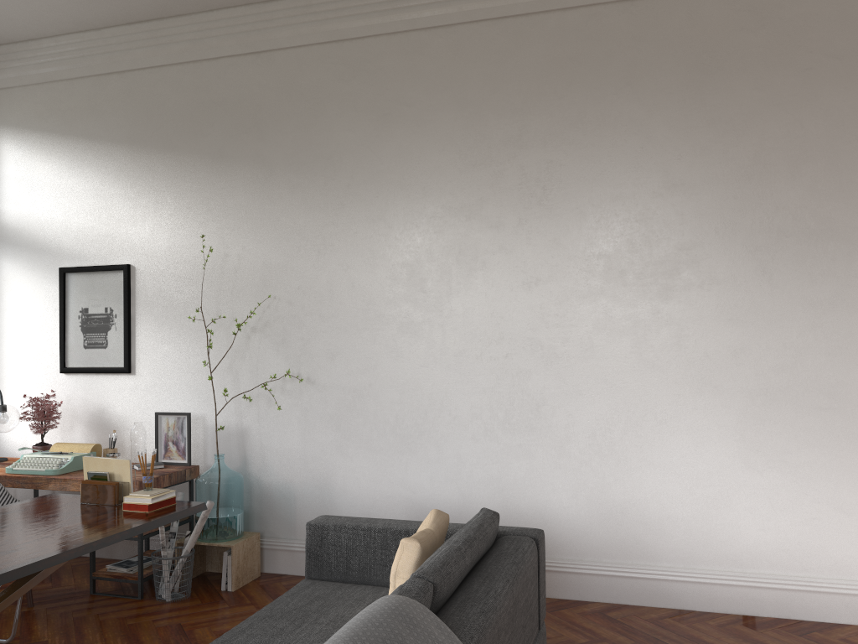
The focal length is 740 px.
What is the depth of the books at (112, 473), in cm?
400.2
